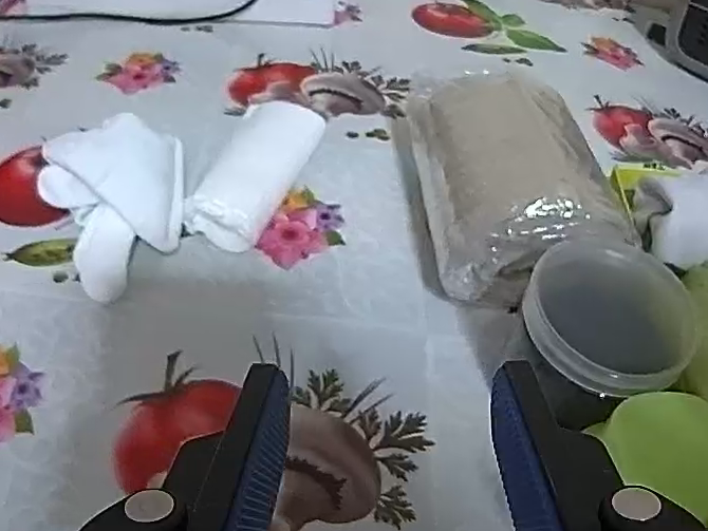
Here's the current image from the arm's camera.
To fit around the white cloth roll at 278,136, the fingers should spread 1.6 inches.
